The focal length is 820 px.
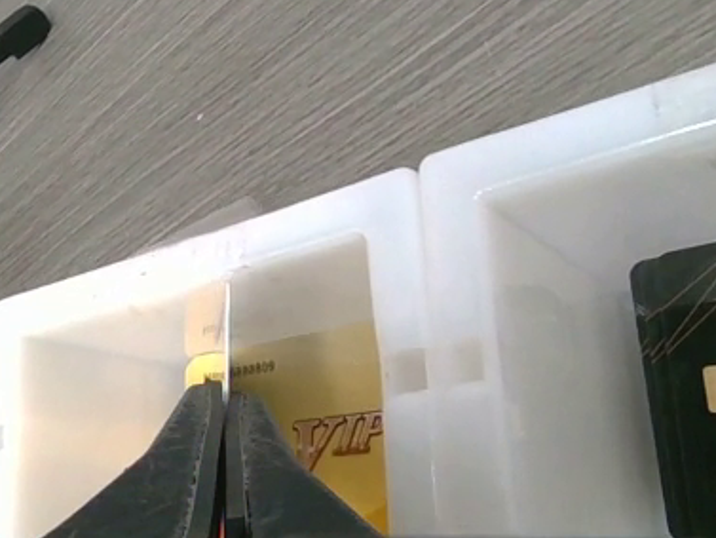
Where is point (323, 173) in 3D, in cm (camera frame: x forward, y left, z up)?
(25.1, 1.1, 2.8)

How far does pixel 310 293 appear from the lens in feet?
0.577

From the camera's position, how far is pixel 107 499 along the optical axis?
9.0 centimetres

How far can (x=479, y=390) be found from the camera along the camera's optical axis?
0.126 metres

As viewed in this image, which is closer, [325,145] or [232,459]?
[232,459]

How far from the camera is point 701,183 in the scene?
0.439ft

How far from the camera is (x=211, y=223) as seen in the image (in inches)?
10.69

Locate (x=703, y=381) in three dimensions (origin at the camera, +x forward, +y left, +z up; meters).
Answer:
(0.158, -0.062, -0.021)

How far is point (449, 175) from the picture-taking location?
0.449 feet

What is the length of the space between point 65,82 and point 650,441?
10.48 inches

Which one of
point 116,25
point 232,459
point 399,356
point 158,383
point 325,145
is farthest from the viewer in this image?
point 116,25

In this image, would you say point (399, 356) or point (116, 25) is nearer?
point (399, 356)

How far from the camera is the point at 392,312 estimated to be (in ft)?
0.451

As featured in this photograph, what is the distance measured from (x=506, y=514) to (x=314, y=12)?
191mm

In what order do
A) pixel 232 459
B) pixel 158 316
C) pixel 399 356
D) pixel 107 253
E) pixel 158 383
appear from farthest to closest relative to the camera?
pixel 107 253, pixel 158 383, pixel 158 316, pixel 399 356, pixel 232 459

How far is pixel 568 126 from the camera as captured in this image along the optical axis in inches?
5.10

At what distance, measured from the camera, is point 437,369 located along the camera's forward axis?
0.131 m

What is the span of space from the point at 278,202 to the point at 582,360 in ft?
0.431

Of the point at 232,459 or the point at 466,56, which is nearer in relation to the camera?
the point at 232,459

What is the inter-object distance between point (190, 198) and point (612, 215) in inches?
6.66

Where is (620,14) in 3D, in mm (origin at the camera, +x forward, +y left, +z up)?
(214, -62, 61)

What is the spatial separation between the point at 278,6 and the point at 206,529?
0.225 metres

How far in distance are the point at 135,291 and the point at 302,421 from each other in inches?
2.18
